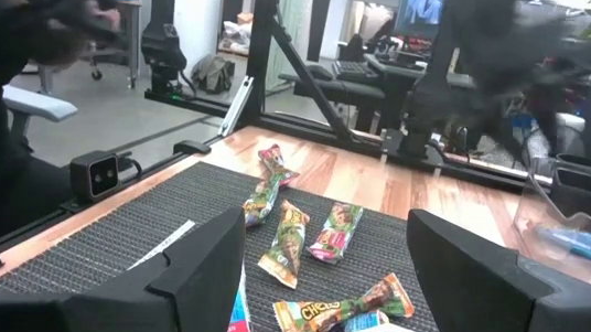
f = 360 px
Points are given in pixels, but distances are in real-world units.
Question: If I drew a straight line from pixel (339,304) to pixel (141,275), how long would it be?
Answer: 10.6 inches.

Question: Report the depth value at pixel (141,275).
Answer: 2.6 inches.

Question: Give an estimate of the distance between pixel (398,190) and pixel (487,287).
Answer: 22.8 inches.

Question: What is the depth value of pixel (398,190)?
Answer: 24.8 inches.

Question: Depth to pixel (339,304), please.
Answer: 12.2 inches.

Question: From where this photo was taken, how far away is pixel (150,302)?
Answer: 2.1 inches.

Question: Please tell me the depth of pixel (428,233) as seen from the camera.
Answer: 3.7 inches.

